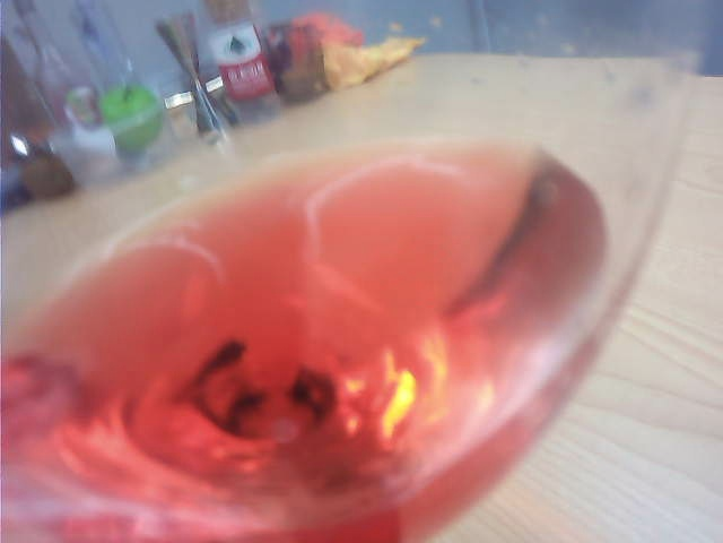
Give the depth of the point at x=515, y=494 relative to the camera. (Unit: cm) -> 19 centimeters
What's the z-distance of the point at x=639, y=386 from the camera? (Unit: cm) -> 21 centimeters
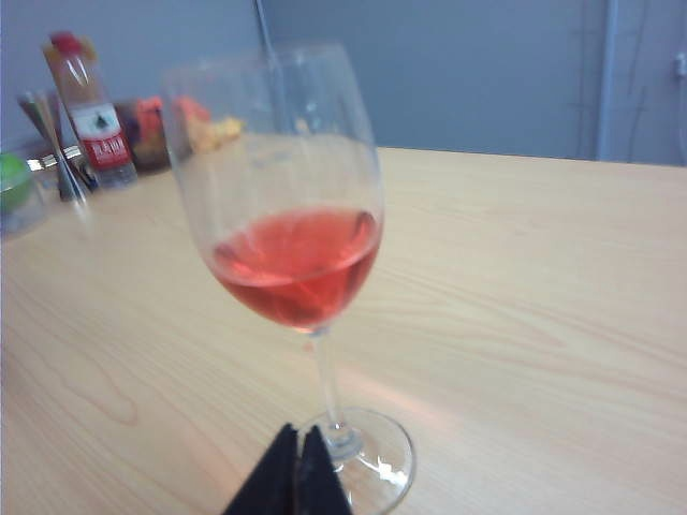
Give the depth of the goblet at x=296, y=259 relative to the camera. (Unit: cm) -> 19 centimeters
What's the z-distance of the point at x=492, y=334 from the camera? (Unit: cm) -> 35 centimeters
